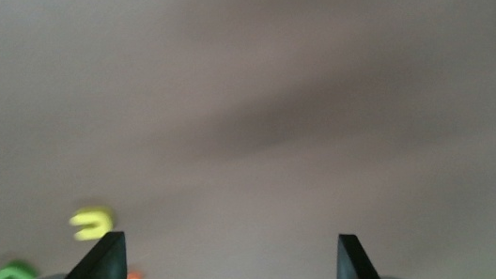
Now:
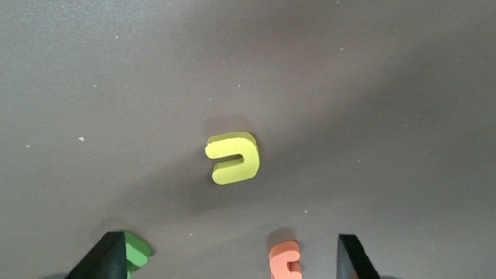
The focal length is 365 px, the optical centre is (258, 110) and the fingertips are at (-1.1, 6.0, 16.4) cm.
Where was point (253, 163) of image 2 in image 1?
[103, 229]
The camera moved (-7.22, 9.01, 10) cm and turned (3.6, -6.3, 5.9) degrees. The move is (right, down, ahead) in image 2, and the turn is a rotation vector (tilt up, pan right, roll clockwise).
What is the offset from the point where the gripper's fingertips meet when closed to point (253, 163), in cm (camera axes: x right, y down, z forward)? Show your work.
Same point in image 1: (103, 229)
Lens distortion: small
Corrected for the turn = (103, 229) rotated by (-3.6, 6.3, -5.9) degrees = (159, 263)
Parallax in y = 263 − 163 = 100 px
Pixels from centre = 263 − 110 = 153 px
Depth = (focal length × move down − pixels from centre × move ahead) ÷ parallax = (365 × 9.01 − 153 × 10) ÷ 100 = (3288.65 − 1530) ÷ 100 = 1758.65 ÷ 100 = 17.6 cm
Right of the camera = (x − centre x) × depth ÷ focal length = (253 − 258) × 17.6 ÷ 365 = -0.2 cm
Down from the camera = (y − centre y) × depth ÷ focal length = (163 − 110) × 17.6 ÷ 365 = 2.6 cm
From the fingertips = (right, down, depth) − fingertips = (-0.2, 2.6, 17.6) − (-1.1, 6.0, 16.4) = (0.9, -3.4, 1.2) cm
Between the fingers? no
